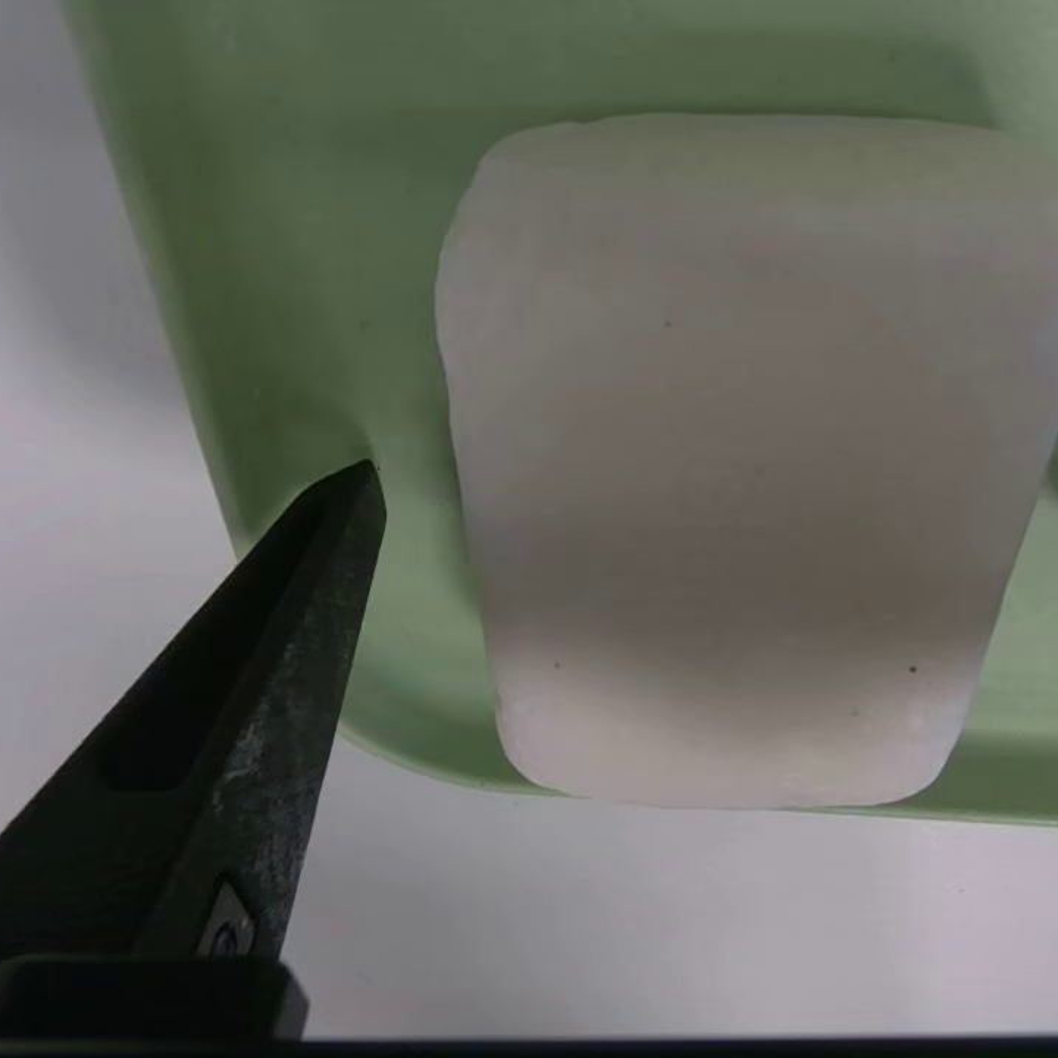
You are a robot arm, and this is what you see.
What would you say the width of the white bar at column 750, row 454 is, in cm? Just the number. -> 5.8
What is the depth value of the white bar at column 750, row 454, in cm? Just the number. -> 9.2
